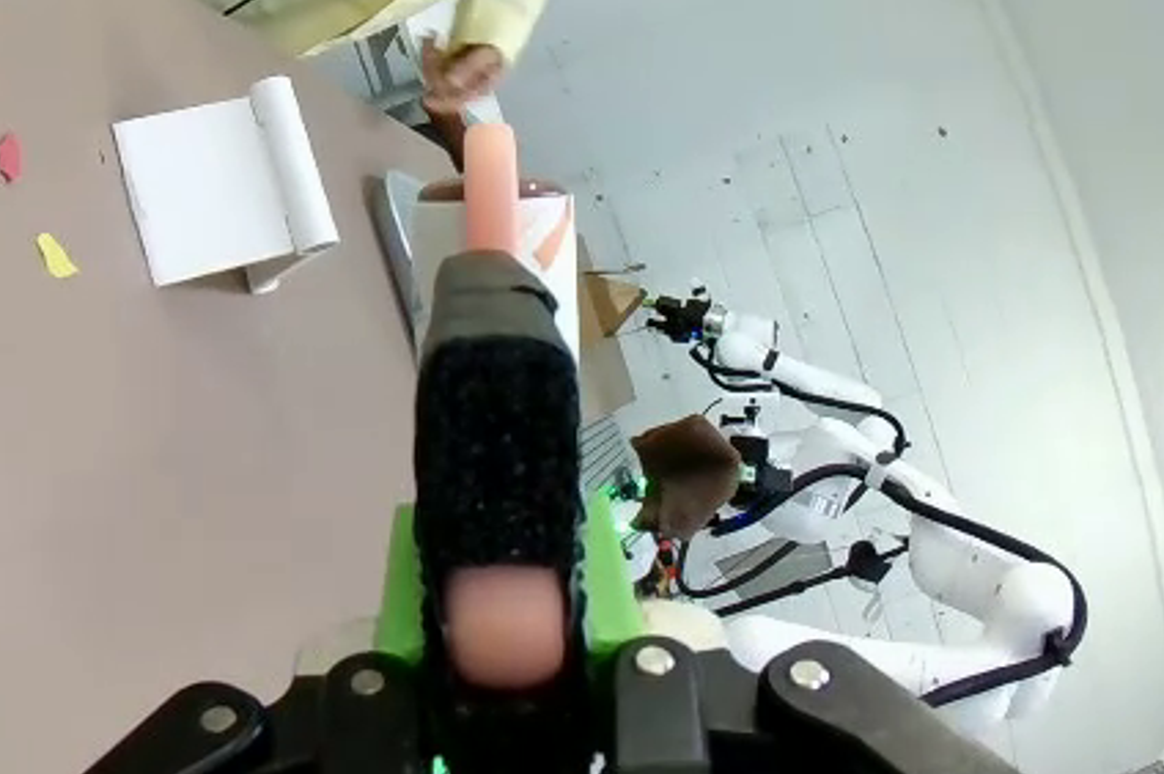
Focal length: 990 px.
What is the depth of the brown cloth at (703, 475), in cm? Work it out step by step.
True size ≈ 11.5 cm
Edge pixels: (647, 477), (740, 474)
Size in the image = √((740 - 647)² + (477 - 474)²) = 93 px
Depth = focal length · true size / size in the image = 990 · 11.5 / 93 = 122.4 cm
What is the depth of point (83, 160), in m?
0.514
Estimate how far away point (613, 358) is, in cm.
278.8
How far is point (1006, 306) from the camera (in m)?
3.599
